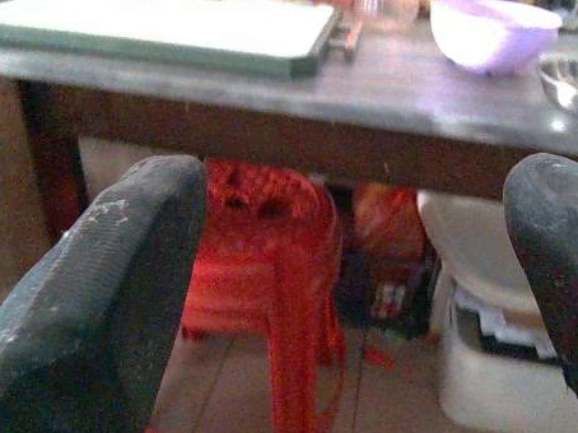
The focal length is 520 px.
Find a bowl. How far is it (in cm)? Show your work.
Position in the image: (489, 36)
Edges: (432, 30), (551, 42)
Size in the image = sqrt((551 - 432)**2 + (42 - 30)**2) = 120 px
Physical size ~ 11.6 cm
Depth = focal length * physical size / size in the image = 520 * 11.6 / 120 = 50.3 cm
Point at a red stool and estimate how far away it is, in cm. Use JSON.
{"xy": [267, 256], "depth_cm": 62.7}
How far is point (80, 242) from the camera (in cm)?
6.5
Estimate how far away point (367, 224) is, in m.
1.024
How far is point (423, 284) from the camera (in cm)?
103.2
